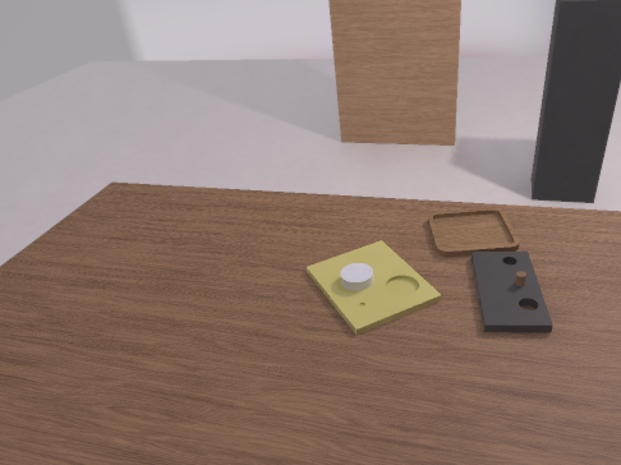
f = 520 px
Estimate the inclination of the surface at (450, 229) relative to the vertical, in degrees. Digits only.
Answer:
90
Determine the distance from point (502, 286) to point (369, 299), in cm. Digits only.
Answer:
18.8
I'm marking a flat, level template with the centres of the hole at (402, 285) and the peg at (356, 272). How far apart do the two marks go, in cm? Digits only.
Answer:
6.7
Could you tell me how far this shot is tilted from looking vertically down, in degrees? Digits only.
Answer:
58
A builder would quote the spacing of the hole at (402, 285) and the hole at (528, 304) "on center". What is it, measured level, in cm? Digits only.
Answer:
17.6
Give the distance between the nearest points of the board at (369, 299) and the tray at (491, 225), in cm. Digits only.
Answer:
6.2
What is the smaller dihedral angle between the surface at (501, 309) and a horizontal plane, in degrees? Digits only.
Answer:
0
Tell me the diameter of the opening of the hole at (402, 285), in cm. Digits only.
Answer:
4.9
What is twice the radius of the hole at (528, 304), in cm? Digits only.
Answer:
2.5
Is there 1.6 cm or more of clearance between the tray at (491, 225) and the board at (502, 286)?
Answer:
Nope.
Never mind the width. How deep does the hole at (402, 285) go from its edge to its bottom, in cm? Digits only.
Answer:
0.6
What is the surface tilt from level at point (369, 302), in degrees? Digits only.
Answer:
1
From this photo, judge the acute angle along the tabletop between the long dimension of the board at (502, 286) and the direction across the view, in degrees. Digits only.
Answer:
82
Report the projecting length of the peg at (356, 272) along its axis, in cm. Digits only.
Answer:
1.5
